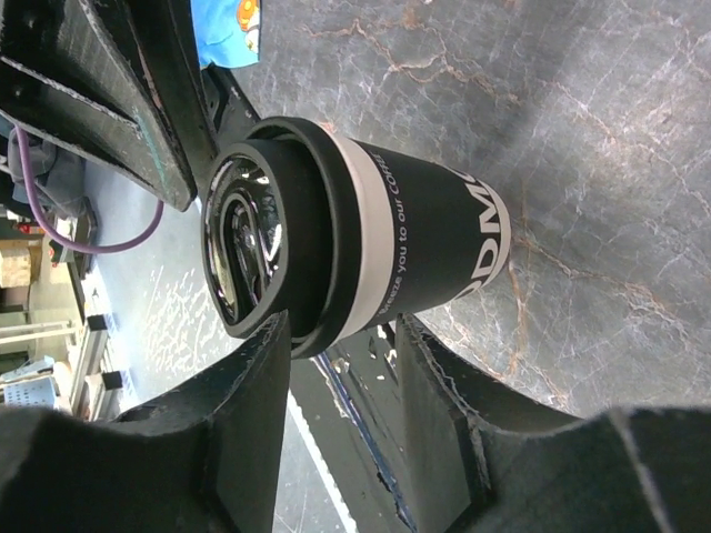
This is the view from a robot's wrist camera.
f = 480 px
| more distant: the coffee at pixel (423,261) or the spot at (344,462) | The spot at (344,462) |
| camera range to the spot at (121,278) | 27.2 inches |
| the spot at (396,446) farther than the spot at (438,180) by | 4.1 inches |
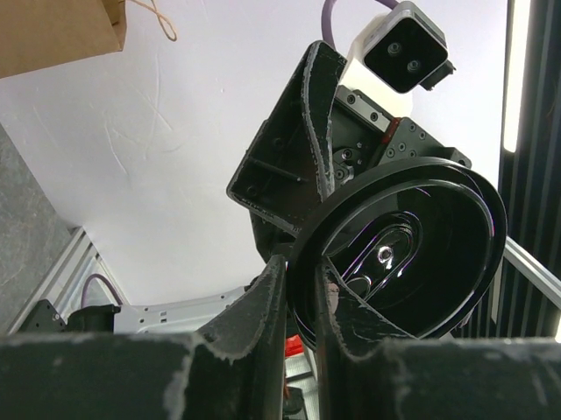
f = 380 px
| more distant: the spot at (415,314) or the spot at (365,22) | The spot at (365,22) |
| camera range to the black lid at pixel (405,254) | 6.1 inches |
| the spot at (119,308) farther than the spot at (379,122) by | 11.8 inches |
